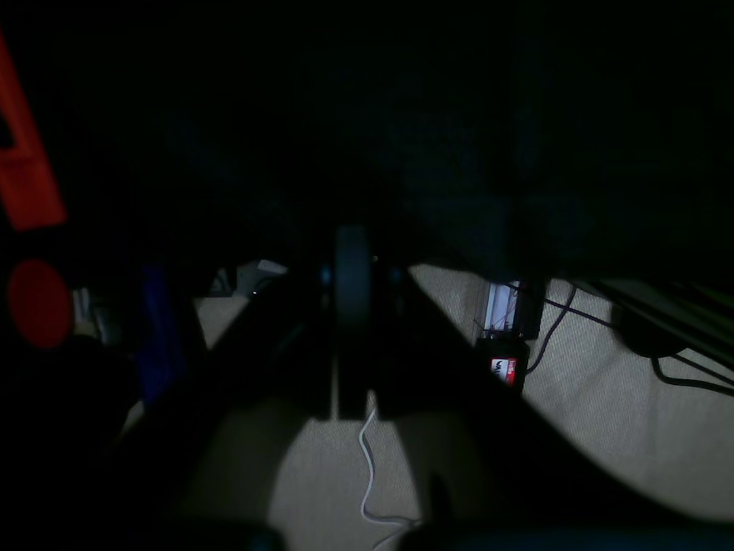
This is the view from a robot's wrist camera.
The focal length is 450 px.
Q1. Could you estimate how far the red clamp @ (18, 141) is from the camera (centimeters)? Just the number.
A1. 11.1

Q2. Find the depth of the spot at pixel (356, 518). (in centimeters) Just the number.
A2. 112.3

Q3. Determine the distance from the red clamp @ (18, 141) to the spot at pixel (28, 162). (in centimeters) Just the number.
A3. 0.6

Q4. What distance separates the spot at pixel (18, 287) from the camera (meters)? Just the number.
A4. 0.097

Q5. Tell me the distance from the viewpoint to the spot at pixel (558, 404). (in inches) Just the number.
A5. 41.2

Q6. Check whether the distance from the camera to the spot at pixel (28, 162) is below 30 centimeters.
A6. Yes

